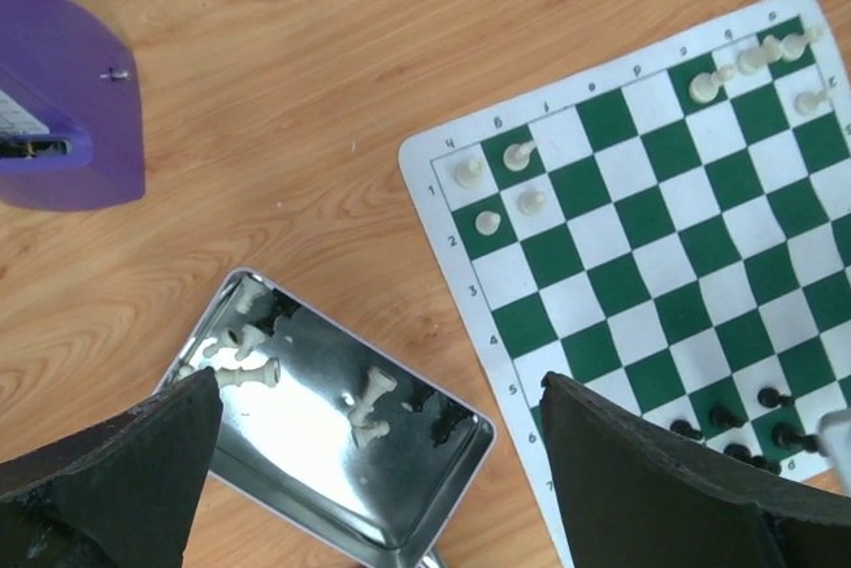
the open tin at (312, 449) actual length: 0.204 metres.
board pixel: (656, 234)
